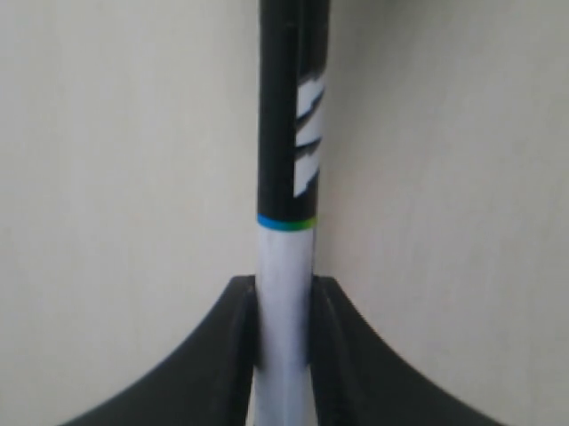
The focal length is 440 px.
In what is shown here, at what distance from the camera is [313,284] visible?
111mm

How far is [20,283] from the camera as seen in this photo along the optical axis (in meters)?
0.265

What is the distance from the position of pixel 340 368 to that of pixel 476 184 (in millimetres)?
55

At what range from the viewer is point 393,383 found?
0.231 feet

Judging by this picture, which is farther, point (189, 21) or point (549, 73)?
point (189, 21)

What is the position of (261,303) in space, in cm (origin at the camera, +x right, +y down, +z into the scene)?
(-0.5, 2.5, 10.0)

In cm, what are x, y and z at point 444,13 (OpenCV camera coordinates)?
(3.5, -3.9, 9.6)

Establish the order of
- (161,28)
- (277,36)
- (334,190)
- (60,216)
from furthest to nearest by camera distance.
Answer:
(60,216) → (161,28) → (334,190) → (277,36)

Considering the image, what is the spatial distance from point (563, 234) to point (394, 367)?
51mm

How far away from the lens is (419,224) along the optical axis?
0.371 feet

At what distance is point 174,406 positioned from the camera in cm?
6.2

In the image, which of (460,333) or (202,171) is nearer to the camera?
(460,333)

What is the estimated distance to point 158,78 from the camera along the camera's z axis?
0.152m

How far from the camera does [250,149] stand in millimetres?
138

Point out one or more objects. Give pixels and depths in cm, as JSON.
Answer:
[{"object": "marker", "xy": [286, 177], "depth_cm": 8.7}]

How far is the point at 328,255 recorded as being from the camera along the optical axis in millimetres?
132

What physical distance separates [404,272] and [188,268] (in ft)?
0.288
